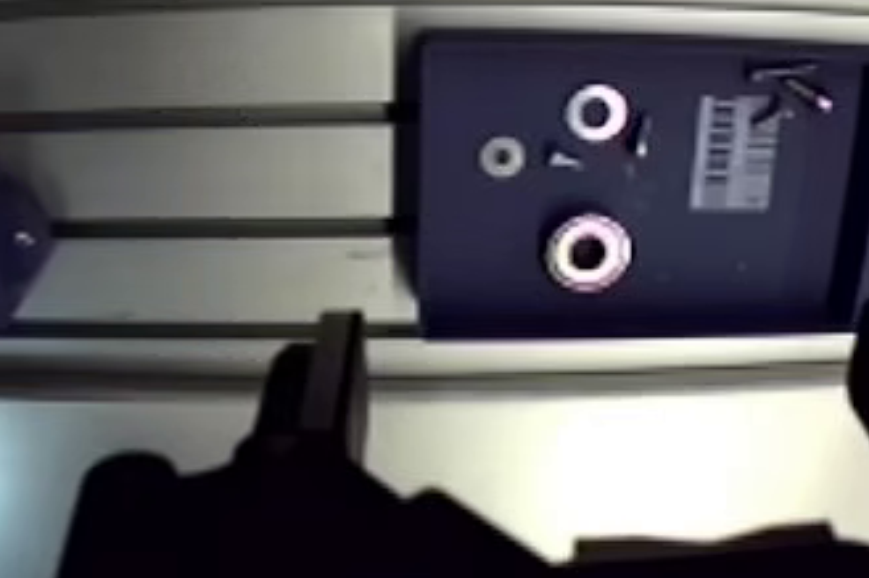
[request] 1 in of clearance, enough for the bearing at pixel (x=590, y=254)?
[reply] No.
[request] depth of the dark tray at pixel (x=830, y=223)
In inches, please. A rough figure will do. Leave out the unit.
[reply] 17
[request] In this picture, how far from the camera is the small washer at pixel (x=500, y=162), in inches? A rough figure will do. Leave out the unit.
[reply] 16
